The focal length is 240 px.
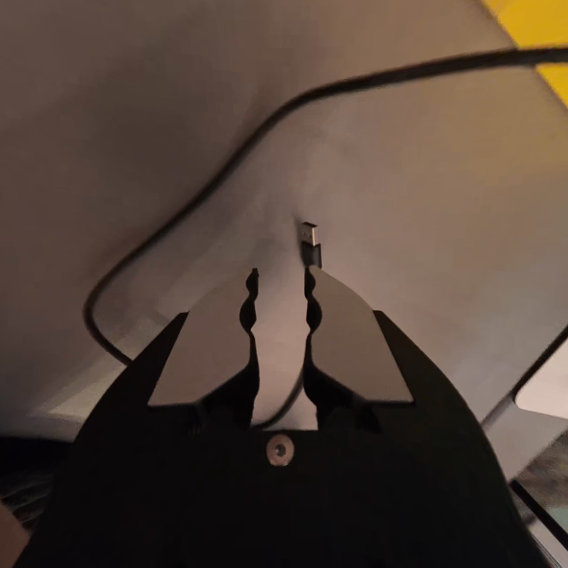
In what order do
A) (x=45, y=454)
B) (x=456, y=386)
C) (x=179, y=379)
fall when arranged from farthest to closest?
(x=456, y=386)
(x=45, y=454)
(x=179, y=379)

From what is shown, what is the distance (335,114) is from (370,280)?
0.113 m

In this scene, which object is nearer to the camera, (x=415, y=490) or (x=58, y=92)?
(x=415, y=490)

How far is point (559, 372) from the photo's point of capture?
279 millimetres

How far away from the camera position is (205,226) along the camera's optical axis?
0.485ft

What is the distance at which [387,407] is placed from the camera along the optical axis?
0.063 metres

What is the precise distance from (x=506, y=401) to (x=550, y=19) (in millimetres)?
351

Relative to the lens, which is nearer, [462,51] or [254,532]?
[254,532]

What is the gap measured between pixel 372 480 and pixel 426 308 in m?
0.195

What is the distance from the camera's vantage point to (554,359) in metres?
0.266

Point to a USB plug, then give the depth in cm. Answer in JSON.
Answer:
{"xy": [310, 243], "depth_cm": 15.6}

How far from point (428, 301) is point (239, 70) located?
21.0 cm

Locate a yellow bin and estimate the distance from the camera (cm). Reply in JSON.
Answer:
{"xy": [547, 30], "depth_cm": 12.4}

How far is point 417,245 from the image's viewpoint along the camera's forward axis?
7.13 inches

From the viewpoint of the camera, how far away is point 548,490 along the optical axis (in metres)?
2.431

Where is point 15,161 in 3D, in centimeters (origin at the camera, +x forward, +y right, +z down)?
(11.9, -13.4, -6.1)

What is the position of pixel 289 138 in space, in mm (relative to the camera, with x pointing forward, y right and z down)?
(138, 3, -84)

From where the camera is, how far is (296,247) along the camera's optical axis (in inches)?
6.47

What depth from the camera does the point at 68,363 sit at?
0.164 meters
